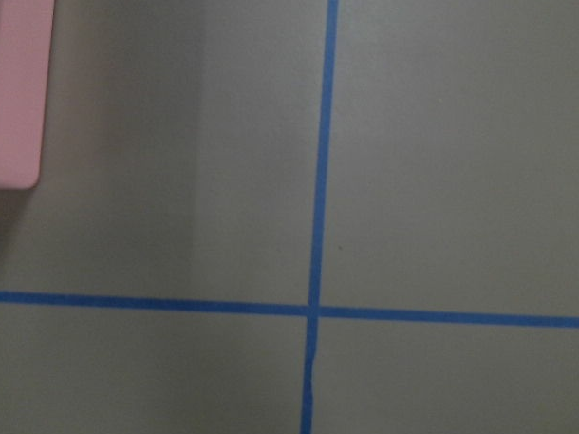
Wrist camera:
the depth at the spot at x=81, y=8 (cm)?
That's 40.0 cm.
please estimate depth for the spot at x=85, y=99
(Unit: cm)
The spot at x=85, y=99 sits about 39.1 cm away.
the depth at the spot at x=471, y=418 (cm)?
Maybe 38.0 cm.
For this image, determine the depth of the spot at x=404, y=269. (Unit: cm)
Roughly 39.1 cm.
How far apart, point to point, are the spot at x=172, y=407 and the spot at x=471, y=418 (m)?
~0.257 m
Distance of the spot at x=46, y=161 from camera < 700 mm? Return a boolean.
true
